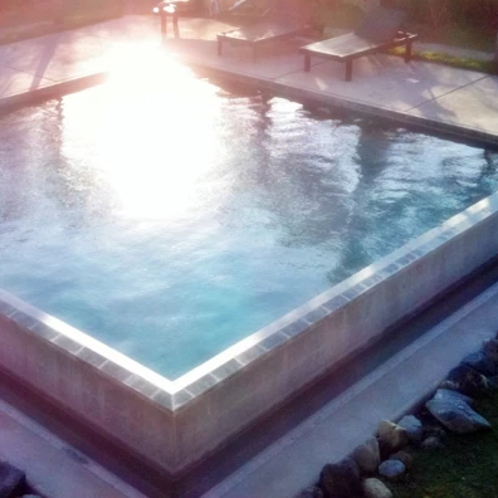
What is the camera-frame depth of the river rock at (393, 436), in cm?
584.0
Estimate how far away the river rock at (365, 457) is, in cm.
564.8
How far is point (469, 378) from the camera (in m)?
6.40
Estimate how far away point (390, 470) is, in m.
5.59
